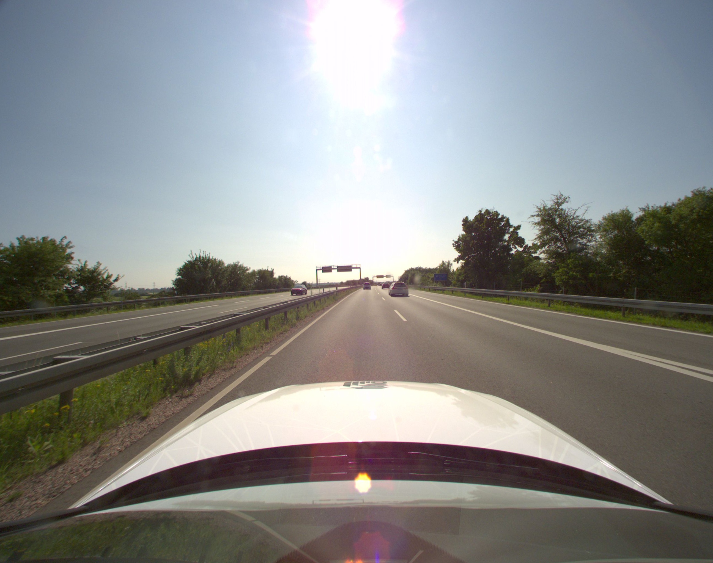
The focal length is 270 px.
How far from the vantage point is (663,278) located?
441 inches

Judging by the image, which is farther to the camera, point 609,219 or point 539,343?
point 609,219

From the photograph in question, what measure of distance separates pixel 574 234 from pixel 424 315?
38.9 feet

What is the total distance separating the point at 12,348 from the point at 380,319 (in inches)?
452

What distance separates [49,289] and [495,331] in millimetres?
28779

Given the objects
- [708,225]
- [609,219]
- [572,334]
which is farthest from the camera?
[609,219]

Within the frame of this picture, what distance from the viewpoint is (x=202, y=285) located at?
35141 mm

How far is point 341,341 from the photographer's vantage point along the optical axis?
22.9ft

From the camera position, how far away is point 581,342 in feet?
20.6

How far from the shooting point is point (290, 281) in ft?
239

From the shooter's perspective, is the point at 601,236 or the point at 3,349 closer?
the point at 3,349

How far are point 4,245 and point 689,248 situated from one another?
36921mm

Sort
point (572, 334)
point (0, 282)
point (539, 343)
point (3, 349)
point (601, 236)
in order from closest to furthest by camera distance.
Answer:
point (539, 343)
point (572, 334)
point (3, 349)
point (601, 236)
point (0, 282)

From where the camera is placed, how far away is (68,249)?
63.8 feet

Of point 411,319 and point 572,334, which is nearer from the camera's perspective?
point 572,334

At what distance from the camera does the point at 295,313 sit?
12.2m

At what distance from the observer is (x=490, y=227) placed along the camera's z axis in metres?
30.6

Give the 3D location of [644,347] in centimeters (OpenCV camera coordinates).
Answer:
(616, 146, 582)

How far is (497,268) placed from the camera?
26.4 m

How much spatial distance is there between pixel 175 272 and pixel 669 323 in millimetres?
43494

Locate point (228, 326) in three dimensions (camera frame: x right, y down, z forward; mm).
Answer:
(-2968, 1039, 5959)

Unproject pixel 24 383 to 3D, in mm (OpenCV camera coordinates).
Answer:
(-3042, 928, 2408)

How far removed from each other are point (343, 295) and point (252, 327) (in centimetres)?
2203
